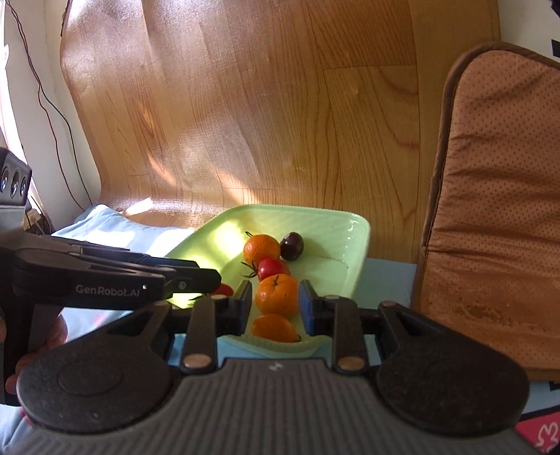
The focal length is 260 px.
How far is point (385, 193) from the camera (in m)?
0.272
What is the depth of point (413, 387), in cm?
4.0
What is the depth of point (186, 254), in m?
0.261
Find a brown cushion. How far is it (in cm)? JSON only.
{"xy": [489, 275], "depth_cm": 19.2}
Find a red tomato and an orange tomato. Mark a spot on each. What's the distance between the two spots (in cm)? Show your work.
Red tomato: pixel (269, 266), depth ≈ 24.4 cm
Orange tomato: pixel (277, 291), depth ≈ 20.1 cm
Difference across the image ≈ 1.5 cm
Depth difference = 24.4 - 20.1 = 4.3 cm
Straight-line distance = √(difference across the image² + depth difference²) = √(1.5² + 4.3²) = 4.6 cm
